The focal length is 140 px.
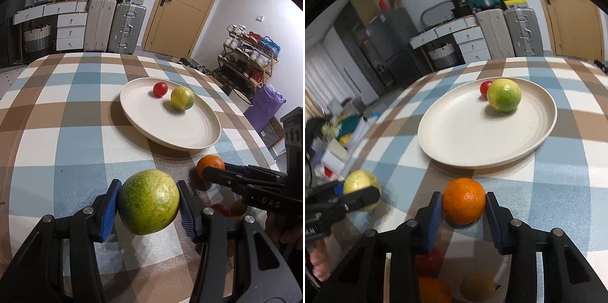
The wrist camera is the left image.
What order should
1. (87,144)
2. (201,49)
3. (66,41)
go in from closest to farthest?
(87,144)
(66,41)
(201,49)

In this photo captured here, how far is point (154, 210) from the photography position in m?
0.087

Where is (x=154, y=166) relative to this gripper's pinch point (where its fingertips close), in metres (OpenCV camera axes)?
(0.006, -0.010, 0.059)

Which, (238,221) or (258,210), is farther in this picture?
(258,210)

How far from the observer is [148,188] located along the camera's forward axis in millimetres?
93

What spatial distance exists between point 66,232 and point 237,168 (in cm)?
21.5

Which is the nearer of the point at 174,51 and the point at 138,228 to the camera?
the point at 138,228

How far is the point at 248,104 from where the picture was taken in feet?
3.459

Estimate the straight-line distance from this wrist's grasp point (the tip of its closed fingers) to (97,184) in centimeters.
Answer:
6.3

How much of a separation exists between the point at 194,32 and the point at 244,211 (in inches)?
106.05

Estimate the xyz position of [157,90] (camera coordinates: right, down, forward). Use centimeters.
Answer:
(1.3, -12.4, 27.2)

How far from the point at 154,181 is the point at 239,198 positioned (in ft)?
0.620

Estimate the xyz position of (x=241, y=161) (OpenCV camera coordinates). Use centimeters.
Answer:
(18.7, 2.4, 25.6)

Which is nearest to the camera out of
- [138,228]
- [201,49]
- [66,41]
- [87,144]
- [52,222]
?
[52,222]

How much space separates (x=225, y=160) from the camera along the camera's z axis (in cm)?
24.3

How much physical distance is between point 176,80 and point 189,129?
0.218m

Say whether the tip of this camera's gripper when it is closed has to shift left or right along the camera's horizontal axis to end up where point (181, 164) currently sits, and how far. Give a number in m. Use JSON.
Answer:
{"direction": "right", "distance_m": 0.046}

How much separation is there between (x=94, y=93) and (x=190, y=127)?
0.195 meters

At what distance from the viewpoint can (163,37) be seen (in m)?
1.760

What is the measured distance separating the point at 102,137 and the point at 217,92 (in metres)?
0.441

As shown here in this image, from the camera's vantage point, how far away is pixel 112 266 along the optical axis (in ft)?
0.345

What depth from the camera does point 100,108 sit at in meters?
0.226

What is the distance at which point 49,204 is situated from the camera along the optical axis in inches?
4.68

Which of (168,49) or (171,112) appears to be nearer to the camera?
(171,112)

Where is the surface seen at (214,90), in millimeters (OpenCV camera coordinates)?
(229, -217, 448)

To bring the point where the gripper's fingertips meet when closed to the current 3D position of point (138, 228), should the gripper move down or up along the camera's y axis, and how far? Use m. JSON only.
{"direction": "down", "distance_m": 0.023}

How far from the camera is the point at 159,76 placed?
373mm
